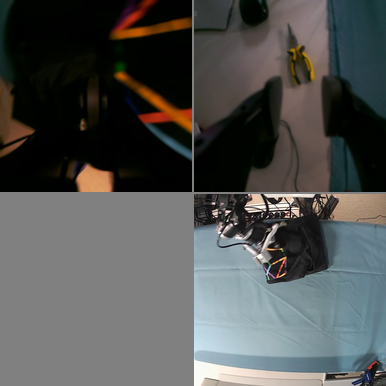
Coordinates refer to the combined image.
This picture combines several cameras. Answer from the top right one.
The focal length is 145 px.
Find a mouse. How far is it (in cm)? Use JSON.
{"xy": [253, 11], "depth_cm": 37.5}
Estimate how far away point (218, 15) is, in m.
0.418
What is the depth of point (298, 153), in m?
0.344
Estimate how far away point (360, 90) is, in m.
0.338
